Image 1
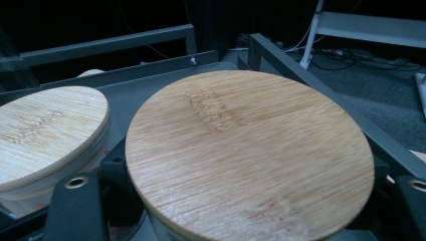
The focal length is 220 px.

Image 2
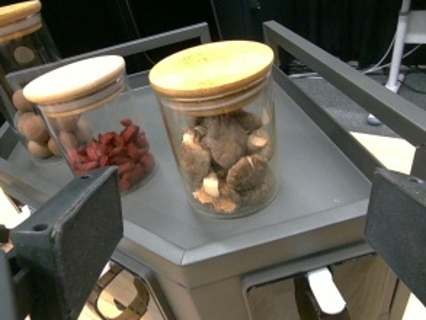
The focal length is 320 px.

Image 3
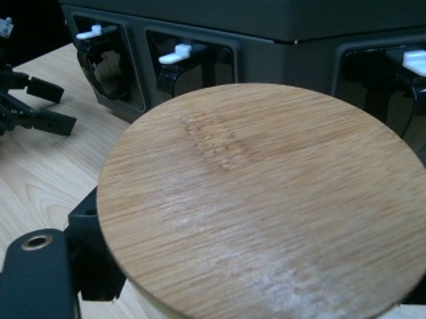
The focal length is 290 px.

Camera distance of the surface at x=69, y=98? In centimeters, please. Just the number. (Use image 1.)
11.6

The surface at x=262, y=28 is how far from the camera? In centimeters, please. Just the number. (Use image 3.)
15.1

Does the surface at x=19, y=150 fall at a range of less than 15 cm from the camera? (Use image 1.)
yep

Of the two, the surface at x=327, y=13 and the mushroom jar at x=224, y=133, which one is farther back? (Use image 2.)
surface at x=327, y=13

